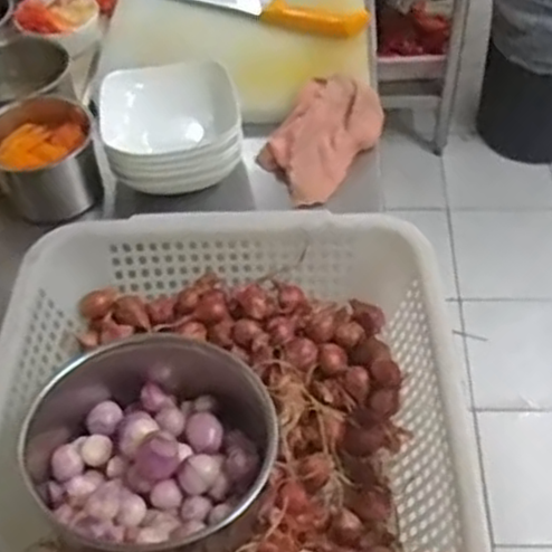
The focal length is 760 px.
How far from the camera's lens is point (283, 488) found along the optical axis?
0.613 meters

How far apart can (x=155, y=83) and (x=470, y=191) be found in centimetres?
138.8

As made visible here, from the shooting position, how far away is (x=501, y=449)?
1.564 m

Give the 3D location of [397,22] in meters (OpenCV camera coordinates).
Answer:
(0.307, -0.640, 1.924)

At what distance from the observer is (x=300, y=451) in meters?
0.631

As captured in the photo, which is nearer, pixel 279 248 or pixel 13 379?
pixel 13 379

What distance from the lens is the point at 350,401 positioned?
649 millimetres

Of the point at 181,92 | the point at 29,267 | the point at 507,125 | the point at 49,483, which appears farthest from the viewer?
the point at 507,125

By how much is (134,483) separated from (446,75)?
5.081 feet

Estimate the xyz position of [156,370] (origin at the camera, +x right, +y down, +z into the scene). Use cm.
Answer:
(-9.9, 7.9, 64.3)

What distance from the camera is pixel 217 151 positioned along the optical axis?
83.1cm

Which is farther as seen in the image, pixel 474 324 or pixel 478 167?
pixel 478 167

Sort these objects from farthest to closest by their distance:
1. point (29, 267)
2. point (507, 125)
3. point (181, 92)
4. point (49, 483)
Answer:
point (507, 125) → point (181, 92) → point (29, 267) → point (49, 483)

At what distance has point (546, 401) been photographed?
1644mm

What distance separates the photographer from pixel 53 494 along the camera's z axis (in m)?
0.584

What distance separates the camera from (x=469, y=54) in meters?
2.127

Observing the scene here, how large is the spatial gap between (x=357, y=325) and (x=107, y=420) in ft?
0.746

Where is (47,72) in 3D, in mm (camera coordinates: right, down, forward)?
(-271, -243, 925)

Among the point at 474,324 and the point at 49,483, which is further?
the point at 474,324

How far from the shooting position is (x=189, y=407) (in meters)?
0.626

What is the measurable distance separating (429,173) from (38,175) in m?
1.478

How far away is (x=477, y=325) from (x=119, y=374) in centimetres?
125.3

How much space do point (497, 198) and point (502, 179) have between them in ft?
0.174
